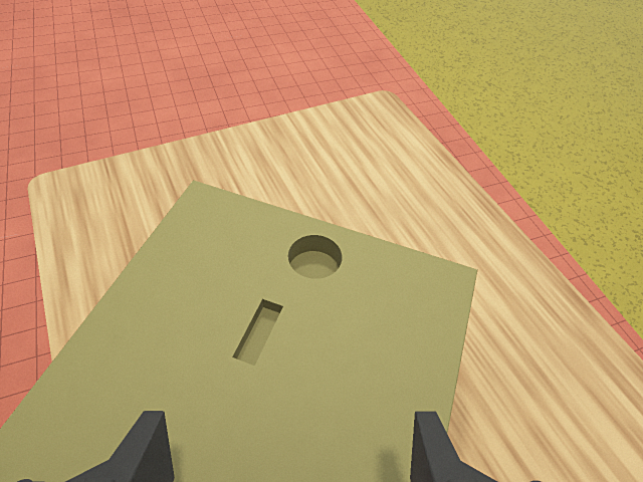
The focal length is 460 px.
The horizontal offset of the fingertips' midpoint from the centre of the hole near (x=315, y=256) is 87 mm.
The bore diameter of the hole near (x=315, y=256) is 24 mm.
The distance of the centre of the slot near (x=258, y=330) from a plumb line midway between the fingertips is 52 mm.
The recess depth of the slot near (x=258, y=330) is 7 mm.
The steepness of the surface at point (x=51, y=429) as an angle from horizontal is 0 deg.
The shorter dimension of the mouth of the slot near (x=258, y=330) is 9 mm.
